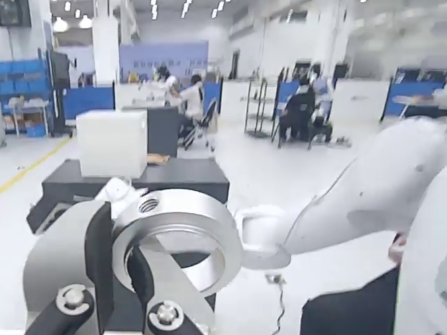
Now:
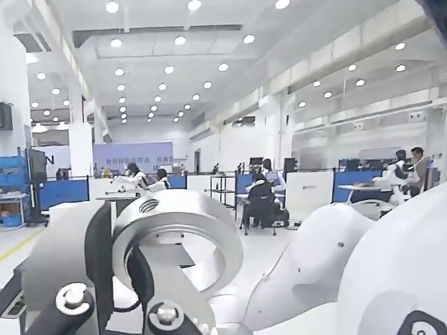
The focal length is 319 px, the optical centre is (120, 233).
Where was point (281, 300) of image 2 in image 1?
[330, 226]
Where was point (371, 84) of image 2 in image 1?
out of view
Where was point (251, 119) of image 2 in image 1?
[303, 14]
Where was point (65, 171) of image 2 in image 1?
[89, 76]
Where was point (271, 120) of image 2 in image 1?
[326, 16]
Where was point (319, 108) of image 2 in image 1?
[384, 2]
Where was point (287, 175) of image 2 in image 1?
[337, 83]
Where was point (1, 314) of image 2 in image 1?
[35, 231]
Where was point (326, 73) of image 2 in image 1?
out of view
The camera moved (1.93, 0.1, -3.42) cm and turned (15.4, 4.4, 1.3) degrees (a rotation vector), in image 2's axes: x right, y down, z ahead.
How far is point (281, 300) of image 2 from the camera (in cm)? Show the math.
In image 1: (330, 226)
Lens distortion: too large to triangulate
Depth: about 50.1 cm
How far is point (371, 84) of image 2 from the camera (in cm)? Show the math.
In image 1: out of view, so can't triangulate
Depth: about 692.8 cm
